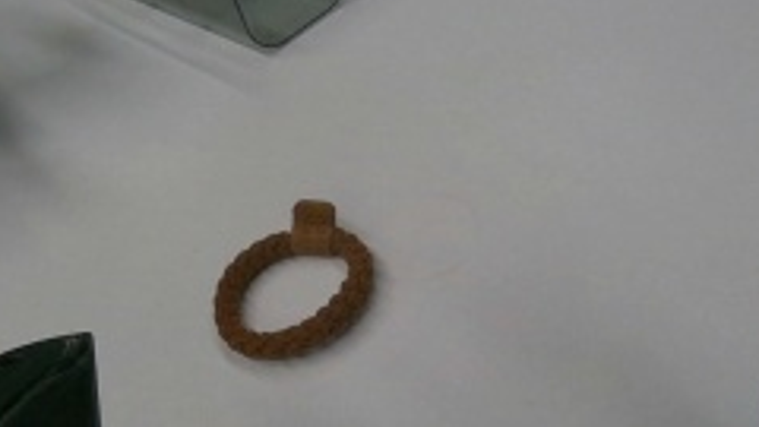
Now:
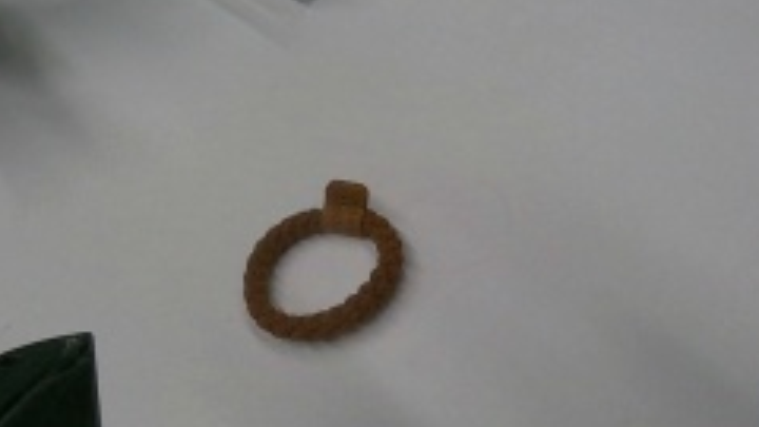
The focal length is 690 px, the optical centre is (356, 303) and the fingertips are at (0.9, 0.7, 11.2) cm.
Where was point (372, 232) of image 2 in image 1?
[341, 249]
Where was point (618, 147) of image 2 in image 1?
[585, 155]
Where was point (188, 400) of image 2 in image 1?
[157, 425]
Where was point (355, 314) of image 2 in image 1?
[327, 326]
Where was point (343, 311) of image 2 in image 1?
[313, 324]
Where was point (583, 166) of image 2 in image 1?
[551, 175]
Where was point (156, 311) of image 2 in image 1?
[125, 342]
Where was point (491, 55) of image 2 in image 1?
[452, 83]
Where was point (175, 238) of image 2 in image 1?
[144, 273]
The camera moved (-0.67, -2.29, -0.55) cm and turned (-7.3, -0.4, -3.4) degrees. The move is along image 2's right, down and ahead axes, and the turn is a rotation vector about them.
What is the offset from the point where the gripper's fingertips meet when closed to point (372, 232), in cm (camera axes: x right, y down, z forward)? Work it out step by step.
Same point in image 1: (341, 249)
Lens distortion: small
Without the rotation = (341, 249) rotated by (7.3, 0.4, 3.4) degrees = (352, 159)
Disparity in y = 159 − 232 = -73 px
Pixels from centre = 159 − 303 = -144 px
Depth = (focal length × move down − pixels from centre × move ahead) ÷ disparity = (690 × (-2.29) − (-144) × (-0.55)) ÷ (-73) = (-1580.1 − 79.2) ÷ (-73) = -1659.3 ÷ (-73) = 22.7 cm
Right of the camera = (x − centre x) × depth ÷ focal length = (372 − 356) × 22.7 ÷ 690 = 0.5 cm
Down from the camera = (y − centre y) × depth ÷ focal length = (232 − 303) × 22.7 ÷ 690 = -2.3 cm
Offset = (right, down, depth) − fingertips = (0.5, -2.3, 22.7) − (0.9, 0.7, 11.2) = (-0.4, -3.0, 11.5) cm
If I closed now, would that point be between the fingertips? no
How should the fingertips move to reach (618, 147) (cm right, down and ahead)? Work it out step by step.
Same point in image 1: (585, 155)
Lens distortion: small
Without the rotation = (585, 155) rotated by (7.3, 0.4, 3.4) degrees = (610, 74)
Disparity in y = 74 − 147 = -73 px
Pixels from centre = 74 − 303 = -229 px
Depth = (focal length × move down − pixels from centre × move ahead) ÷ disparity = (690 × (-2.29) − (-229) × (-0.55)) ÷ (-73) = (-1580.1 − 125.95) ÷ (-73) = -1706.05 ÷ (-73) = 23.4 cm
Right of the camera = (x − centre x) × depth ÷ focal length = (618 − 356) × 23.4 ÷ 690 = 8.9 cm
Down from the camera = (y − centre y) × depth ÷ focal length = (147 − 303) × 23.4 ÷ 690 = -5.3 cm
Offset = (right, down, depth) − fingertips = (8.9, -5.3, 23.4) − (0.9, 0.7, 11.2) = (8.0, -6.0, 12.2) cm
If I closed now, would that point be between the fingertips? no
